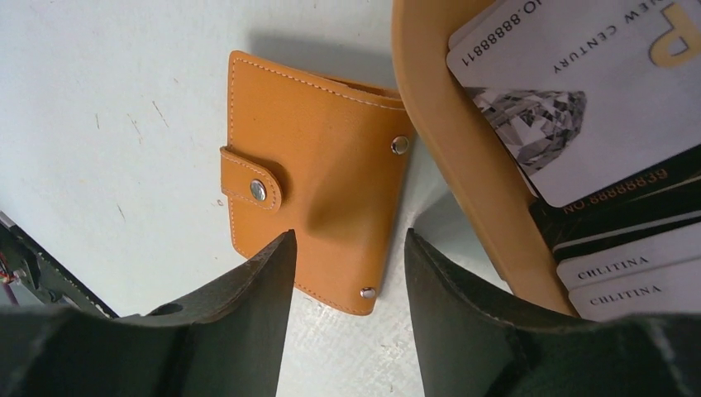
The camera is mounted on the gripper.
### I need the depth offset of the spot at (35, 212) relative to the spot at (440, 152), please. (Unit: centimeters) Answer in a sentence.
The range offset of the spot at (35, 212) beyond the spot at (440, 152) is 26.8 cm.

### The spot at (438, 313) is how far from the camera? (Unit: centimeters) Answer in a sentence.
Seen from the camera, the spot at (438, 313) lies at a depth of 9.0 cm.

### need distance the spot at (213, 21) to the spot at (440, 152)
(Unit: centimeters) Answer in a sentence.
Between the spot at (213, 21) and the spot at (440, 152), the distance is 12.3 cm.

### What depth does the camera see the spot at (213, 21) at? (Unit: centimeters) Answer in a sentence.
Judging by eye, the spot at (213, 21) is 15.1 cm from the camera.

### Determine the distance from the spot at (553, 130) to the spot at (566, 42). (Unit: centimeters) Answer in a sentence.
The vector from the spot at (553, 130) to the spot at (566, 42) has a length of 2.2 cm.

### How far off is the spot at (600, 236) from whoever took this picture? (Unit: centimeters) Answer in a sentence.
The estimated depth of the spot at (600, 236) from the camera is 10.2 cm.

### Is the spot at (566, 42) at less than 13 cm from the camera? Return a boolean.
True

